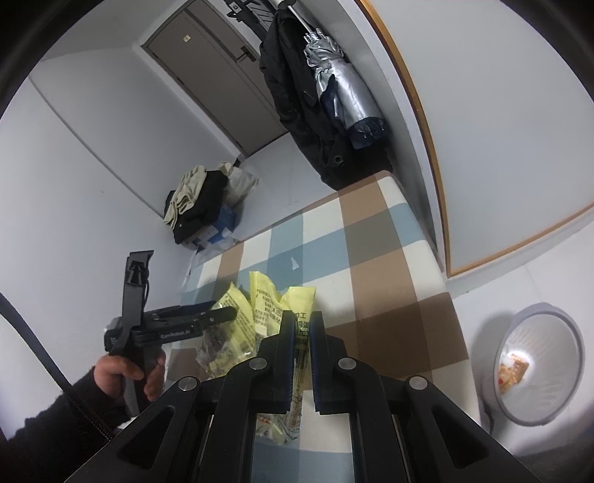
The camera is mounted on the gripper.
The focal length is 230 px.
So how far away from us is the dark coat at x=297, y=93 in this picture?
Approximately 14.0 inches.

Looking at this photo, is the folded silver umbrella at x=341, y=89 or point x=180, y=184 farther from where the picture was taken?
Point x=180, y=184.

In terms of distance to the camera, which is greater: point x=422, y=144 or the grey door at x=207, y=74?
The grey door at x=207, y=74.

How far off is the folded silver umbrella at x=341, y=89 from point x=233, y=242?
Approximately 42.4 inches.

